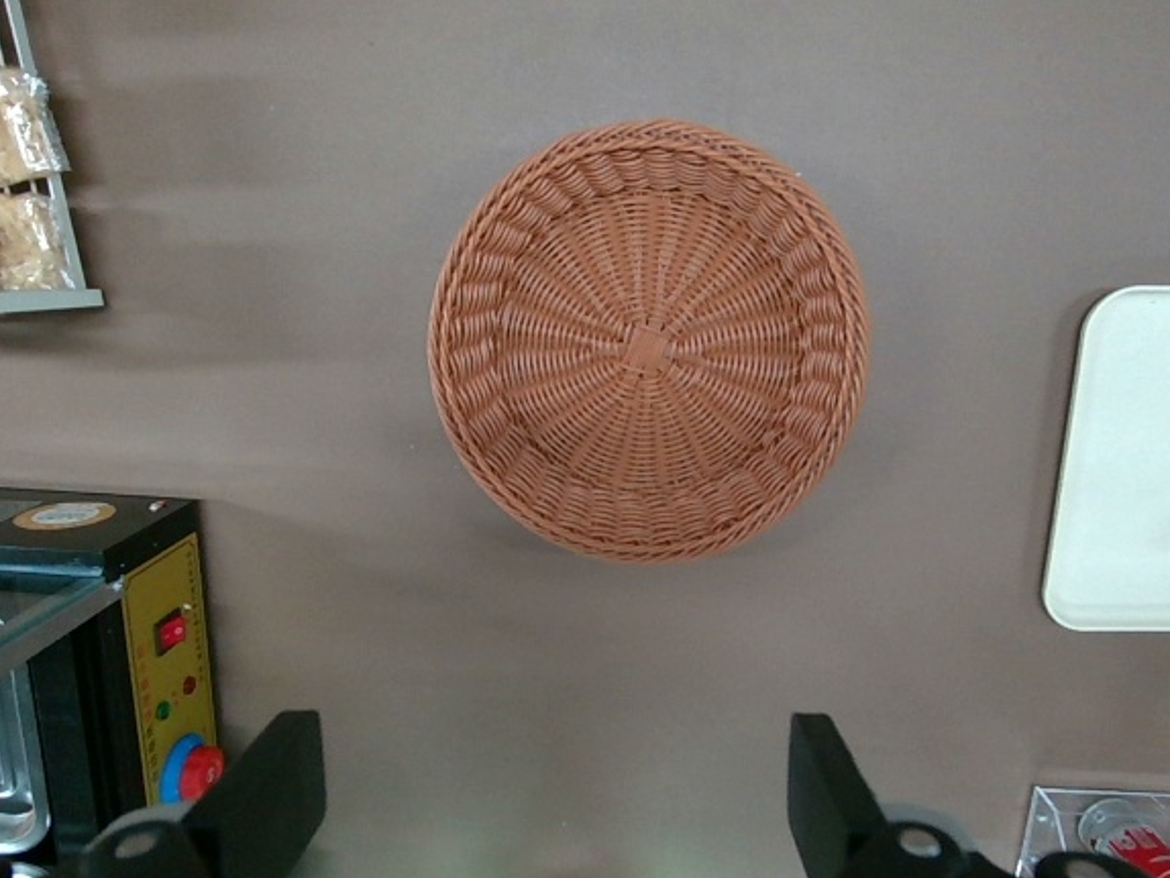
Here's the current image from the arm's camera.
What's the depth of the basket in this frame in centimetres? Approx. 56.3cm
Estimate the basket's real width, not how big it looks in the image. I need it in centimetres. Approx. 29.2cm
